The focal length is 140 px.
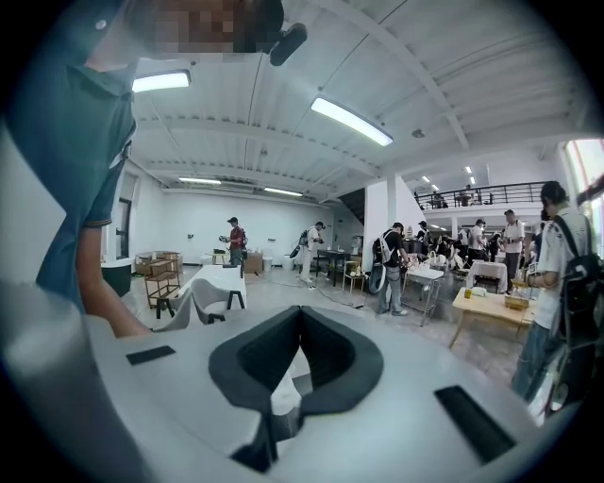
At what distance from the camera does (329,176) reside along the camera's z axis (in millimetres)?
3593

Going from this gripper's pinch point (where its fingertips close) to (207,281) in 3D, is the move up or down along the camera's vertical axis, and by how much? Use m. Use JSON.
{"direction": "down", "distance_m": 0.343}

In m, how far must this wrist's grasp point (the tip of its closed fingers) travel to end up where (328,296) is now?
3.02

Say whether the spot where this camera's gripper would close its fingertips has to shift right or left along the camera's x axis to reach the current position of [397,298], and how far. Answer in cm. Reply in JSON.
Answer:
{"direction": "right", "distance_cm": 151.6}

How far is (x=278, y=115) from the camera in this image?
5.237 ft

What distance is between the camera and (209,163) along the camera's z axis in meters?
2.91

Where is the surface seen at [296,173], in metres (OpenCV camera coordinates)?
(-0.151, -1.717, 3.534)

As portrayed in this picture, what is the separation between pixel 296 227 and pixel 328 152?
3.14 meters

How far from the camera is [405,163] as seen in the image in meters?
2.19

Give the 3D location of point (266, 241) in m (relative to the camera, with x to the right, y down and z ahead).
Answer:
(-1.262, 0.087, 4.908)

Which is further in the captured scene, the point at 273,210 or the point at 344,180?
the point at 273,210

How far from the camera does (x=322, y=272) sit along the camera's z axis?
4781 mm

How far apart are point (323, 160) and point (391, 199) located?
1.63 m

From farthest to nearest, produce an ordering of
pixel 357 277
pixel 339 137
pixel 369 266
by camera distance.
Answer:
pixel 369 266 → pixel 357 277 → pixel 339 137

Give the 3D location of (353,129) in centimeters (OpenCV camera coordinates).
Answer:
(76.7, -164.4, 177.4)

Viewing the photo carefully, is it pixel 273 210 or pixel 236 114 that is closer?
pixel 236 114

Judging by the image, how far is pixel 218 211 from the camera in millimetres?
4352

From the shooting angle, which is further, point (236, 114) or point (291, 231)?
point (291, 231)

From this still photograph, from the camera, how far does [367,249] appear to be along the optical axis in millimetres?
3479

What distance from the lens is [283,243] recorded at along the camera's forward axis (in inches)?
200.66

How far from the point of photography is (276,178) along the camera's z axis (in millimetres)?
3683

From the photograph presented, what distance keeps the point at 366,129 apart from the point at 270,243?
432.7 centimetres

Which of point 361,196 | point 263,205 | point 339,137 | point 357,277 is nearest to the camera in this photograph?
point 339,137

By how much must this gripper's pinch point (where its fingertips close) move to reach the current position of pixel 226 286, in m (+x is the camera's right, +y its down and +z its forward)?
(-0.916, 0.532, 1.468)

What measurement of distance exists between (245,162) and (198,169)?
129.7 centimetres

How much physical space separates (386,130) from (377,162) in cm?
104.0

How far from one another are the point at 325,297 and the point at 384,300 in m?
1.18
